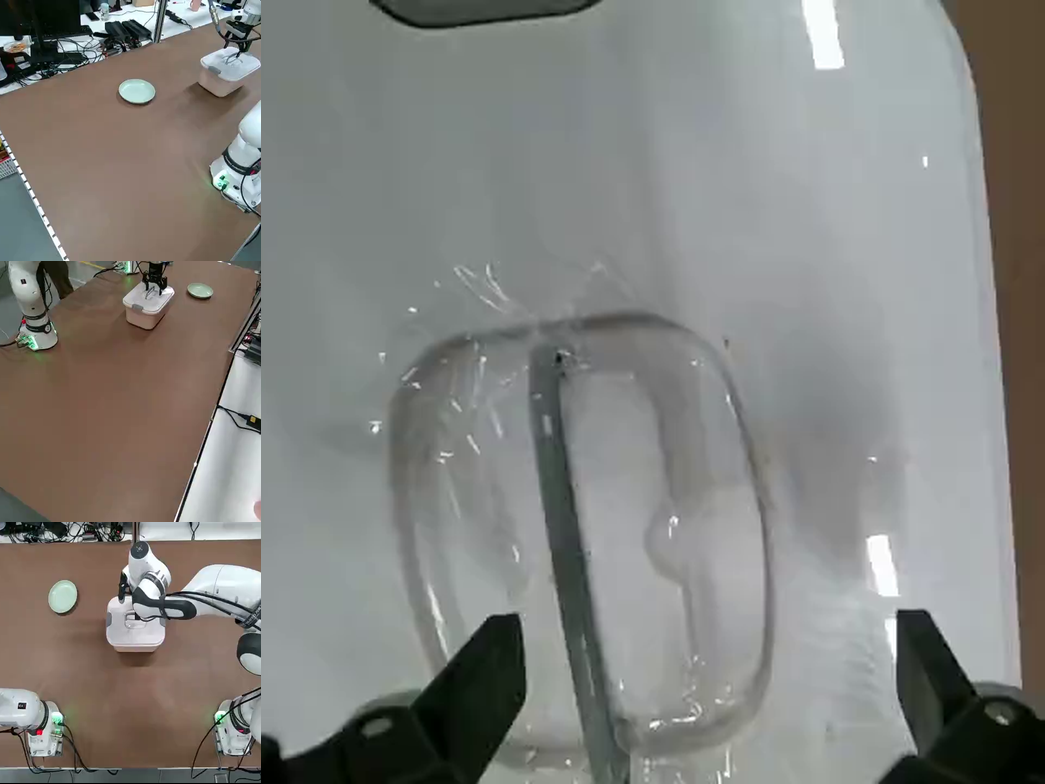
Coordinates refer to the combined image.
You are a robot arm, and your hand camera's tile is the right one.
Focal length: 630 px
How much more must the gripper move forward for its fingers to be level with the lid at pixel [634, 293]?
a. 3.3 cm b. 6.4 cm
a
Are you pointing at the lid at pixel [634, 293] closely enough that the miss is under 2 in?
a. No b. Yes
a
